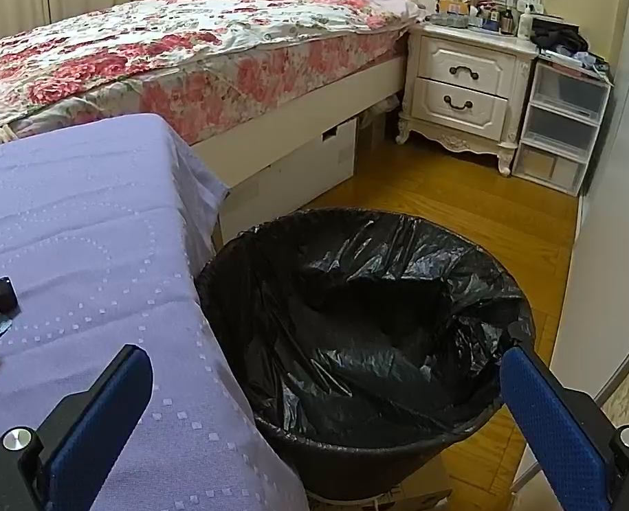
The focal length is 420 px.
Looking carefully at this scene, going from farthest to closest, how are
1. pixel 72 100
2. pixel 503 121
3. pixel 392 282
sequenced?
1. pixel 503 121
2. pixel 72 100
3. pixel 392 282

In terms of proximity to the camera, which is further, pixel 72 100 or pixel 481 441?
pixel 481 441

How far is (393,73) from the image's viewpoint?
1.638 metres

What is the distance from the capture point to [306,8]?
4.132ft

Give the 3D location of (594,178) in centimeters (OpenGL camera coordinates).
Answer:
(116.2, 30.4, -146.6)

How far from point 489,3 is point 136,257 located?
6.540 feet

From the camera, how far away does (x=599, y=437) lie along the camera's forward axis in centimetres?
6.4

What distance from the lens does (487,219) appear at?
4.670 feet

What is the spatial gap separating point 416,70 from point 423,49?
99 mm

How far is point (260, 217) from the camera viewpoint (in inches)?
51.64

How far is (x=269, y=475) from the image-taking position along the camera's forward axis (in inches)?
7.21

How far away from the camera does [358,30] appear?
125.8 cm

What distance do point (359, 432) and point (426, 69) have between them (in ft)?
5.365

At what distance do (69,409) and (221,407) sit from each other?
0.384 feet

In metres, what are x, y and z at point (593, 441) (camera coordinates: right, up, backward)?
(0.053, -0.037, -0.063)

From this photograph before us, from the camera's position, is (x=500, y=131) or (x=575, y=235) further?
(x=500, y=131)

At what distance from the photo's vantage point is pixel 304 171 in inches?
54.42

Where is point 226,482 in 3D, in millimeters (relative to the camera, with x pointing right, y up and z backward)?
(-37, -94, -155)

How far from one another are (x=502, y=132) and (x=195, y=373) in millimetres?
1718

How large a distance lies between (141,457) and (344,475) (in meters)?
0.160

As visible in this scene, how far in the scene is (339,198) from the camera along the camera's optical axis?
1.514m

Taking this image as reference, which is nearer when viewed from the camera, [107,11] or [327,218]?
[327,218]

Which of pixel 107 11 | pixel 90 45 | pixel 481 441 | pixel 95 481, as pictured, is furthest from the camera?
pixel 107 11
